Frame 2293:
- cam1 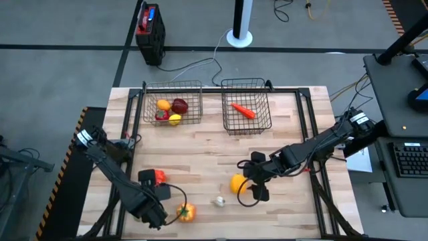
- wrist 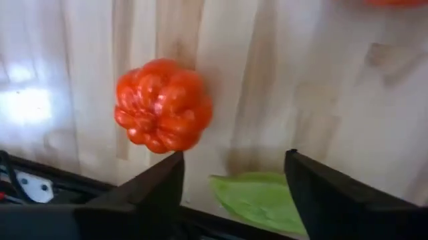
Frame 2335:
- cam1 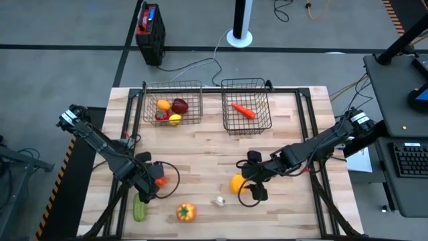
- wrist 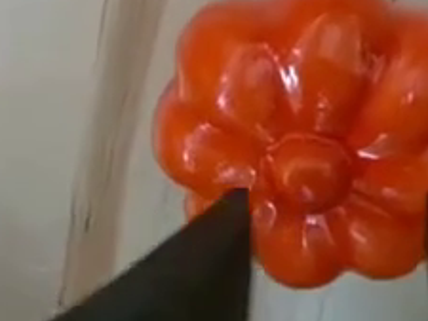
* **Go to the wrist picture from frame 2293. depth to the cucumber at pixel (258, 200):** 0.19 m
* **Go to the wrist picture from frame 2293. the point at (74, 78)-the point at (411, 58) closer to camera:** The point at (411, 58)
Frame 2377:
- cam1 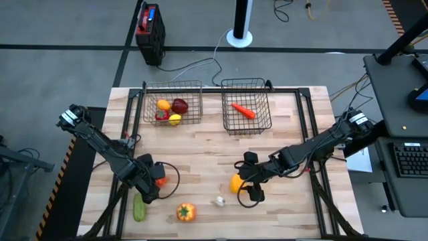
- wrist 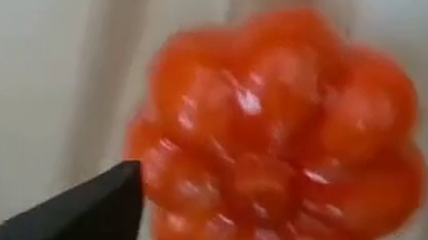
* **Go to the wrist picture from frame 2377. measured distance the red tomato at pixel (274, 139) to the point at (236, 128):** 0.01 m
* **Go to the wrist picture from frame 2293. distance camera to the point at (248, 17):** 0.17 m
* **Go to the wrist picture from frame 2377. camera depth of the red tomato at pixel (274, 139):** 0.11 m
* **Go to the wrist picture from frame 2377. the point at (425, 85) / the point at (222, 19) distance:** 0.07 m
